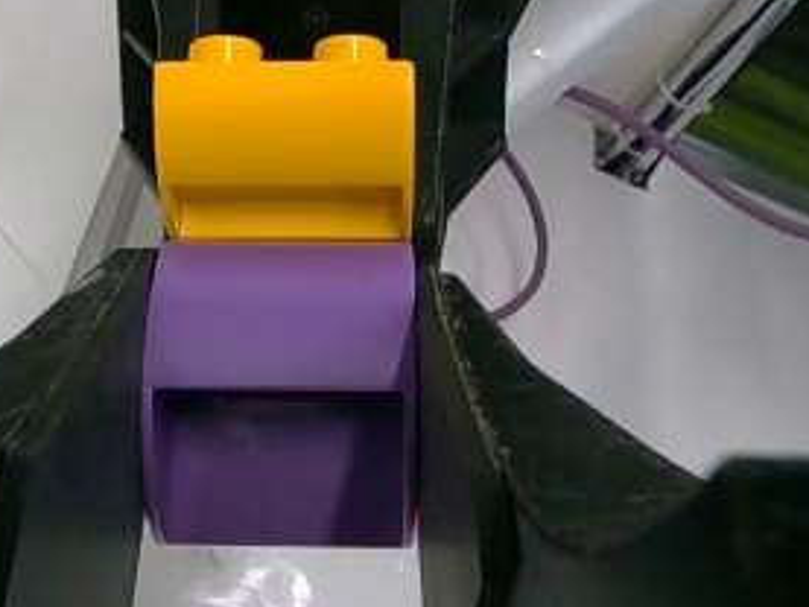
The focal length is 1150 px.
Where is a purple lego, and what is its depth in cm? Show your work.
Position in the image: (281, 342)
Opposite edges: (278, 246), (278, 544)
Size in pixels = 544 − 246 = 298 px
Real size ≈ 3.4 cm
Distance = focal length × real size ÷ size in pixels = 1150 × 3.4 ÷ 298 = 13.1 cm
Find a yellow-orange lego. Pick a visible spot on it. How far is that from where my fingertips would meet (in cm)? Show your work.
Where the fingertips would meet: at (283, 290), depth ≈ 14.9 cm
Yellow-orange lego: at (275, 150), depth ≈ 14.0 cm
Ahead = object depth − fingertip depth = 14.0 − 14.9 = -0.9 cm
Right of the fingertips ≈ 0.0 cm
Down from the fingertips ≈ -1.8 cm
Straight-line distance = √(ahead² + right² + down²) = √((-0.9)² + 0.0² + (-1.8)²) = 2.0 cm
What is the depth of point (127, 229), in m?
0.639
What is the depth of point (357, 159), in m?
0.140
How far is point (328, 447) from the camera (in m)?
0.132
